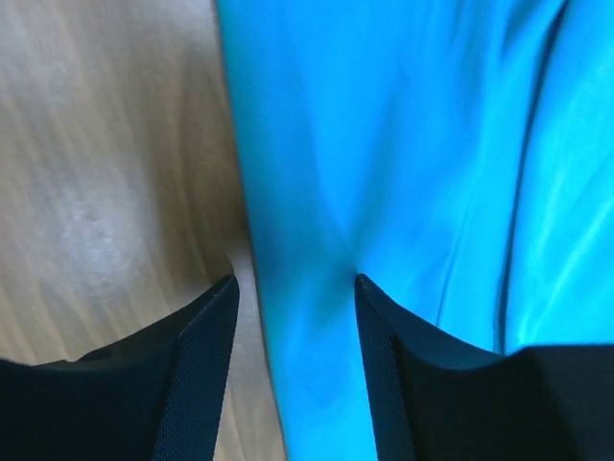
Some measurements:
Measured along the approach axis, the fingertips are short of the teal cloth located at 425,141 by 1.5 inches.
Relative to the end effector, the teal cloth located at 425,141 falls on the right.
